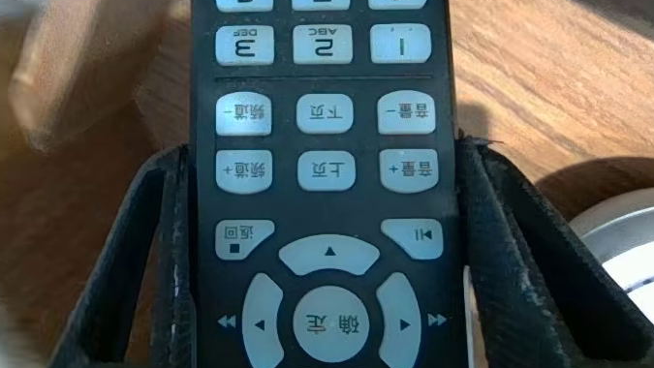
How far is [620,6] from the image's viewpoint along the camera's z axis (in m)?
0.190

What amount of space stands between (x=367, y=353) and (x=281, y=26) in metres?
0.048

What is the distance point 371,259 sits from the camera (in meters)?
0.089

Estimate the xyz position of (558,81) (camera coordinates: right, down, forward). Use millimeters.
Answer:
(67, -30, 198)

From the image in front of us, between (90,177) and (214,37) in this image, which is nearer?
(214,37)

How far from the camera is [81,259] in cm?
17.0

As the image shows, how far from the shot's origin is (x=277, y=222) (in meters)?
0.088

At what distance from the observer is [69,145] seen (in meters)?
0.180

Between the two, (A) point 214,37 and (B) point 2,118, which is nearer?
(A) point 214,37

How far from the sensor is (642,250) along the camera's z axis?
164mm

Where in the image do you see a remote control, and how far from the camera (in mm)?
(322,9), 94 mm

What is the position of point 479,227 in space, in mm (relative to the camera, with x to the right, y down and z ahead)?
(20, 6, 88)

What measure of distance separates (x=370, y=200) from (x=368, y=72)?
0.062 ft

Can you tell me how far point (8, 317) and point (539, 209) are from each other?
121mm

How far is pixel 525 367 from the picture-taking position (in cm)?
7.5

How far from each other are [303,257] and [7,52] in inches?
4.67

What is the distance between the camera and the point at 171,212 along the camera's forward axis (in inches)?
3.21

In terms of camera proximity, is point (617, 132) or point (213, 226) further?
point (617, 132)
